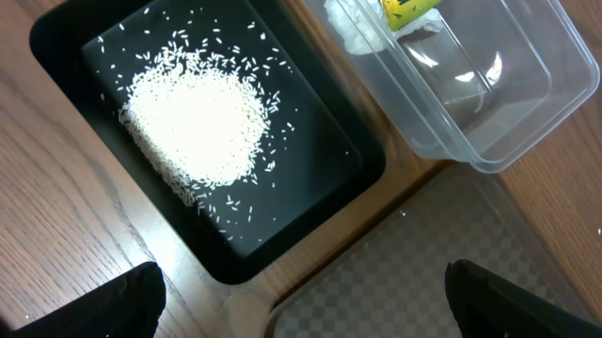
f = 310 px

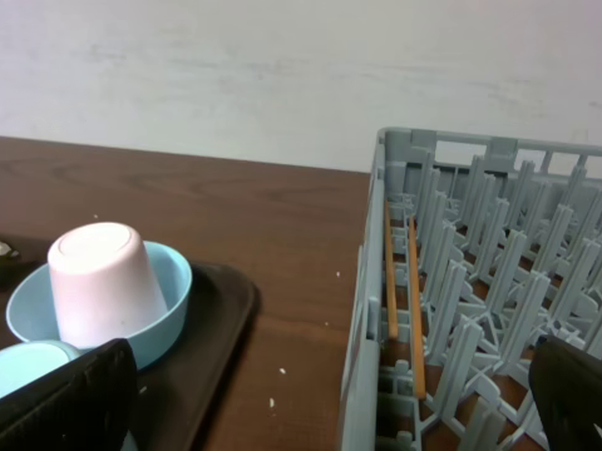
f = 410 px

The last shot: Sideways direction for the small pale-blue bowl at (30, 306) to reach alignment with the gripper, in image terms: right.
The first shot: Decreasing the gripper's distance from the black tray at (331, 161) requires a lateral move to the right.
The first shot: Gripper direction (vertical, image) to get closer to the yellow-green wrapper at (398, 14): up.
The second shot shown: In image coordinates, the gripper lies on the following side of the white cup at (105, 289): right.
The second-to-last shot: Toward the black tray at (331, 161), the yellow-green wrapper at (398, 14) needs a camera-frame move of 58 mm left, 132 mm down and 34 mm forward.
